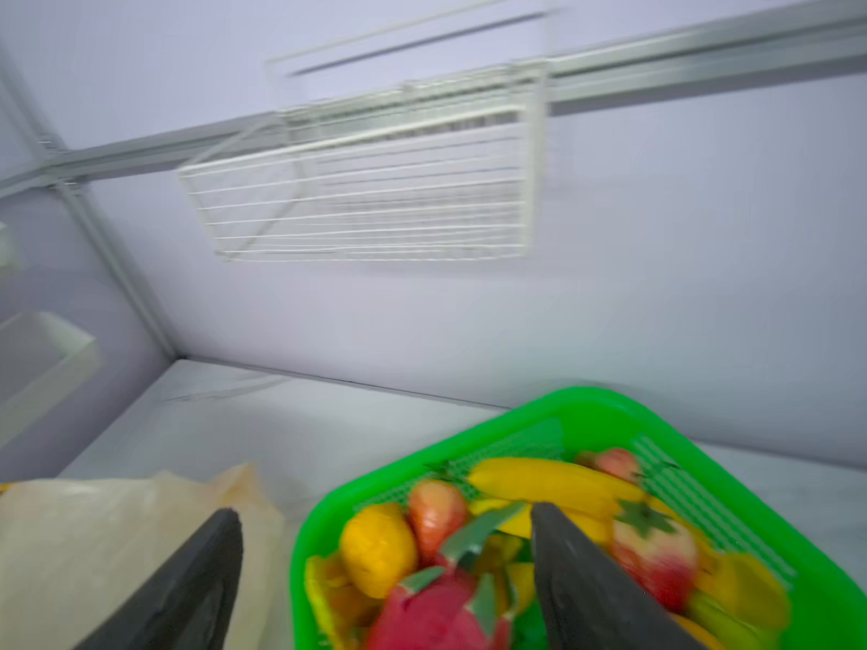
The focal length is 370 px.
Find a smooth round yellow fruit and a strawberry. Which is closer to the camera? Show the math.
Smooth round yellow fruit: at (377, 543), depth ~ 30.2 cm
Strawberry: at (652, 547), depth ~ 27.2 cm
Comparison: 27.2 < 30.2
Answer: strawberry
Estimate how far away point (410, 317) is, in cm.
51.7
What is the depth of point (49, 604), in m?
0.218
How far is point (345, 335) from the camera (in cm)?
58.7
